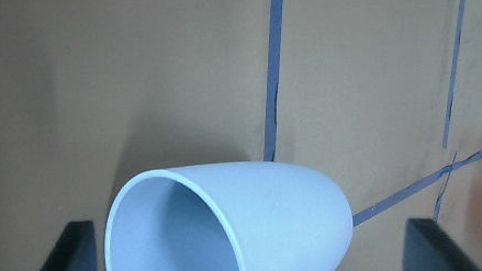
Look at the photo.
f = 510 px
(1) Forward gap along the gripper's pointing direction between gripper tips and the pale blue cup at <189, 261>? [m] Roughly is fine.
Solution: 0.08 m
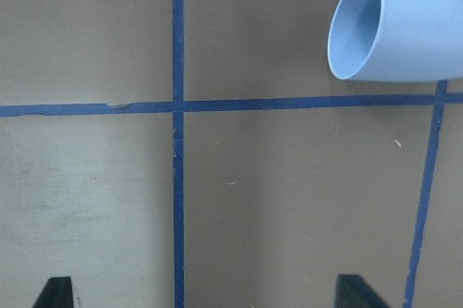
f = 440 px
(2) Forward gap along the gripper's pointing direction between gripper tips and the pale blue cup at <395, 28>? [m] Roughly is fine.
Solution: 0.18 m
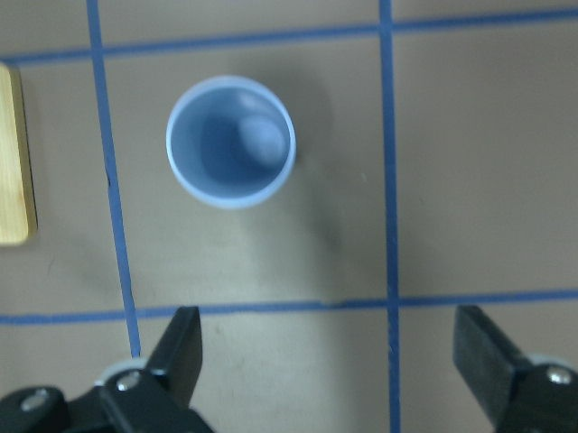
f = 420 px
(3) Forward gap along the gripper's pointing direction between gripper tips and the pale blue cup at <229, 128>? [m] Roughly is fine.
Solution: 0.21 m
